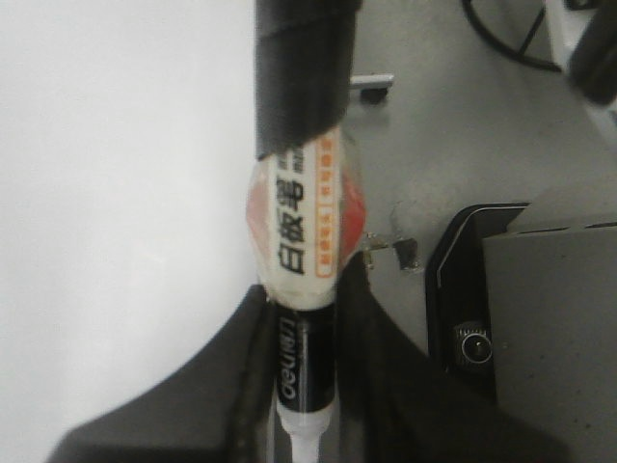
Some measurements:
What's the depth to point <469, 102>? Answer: 43 inches
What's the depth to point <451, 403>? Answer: 3 inches
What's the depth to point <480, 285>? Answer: 34 inches
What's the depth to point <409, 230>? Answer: 40 inches
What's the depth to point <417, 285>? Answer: 39 inches
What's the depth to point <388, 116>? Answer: 43 inches
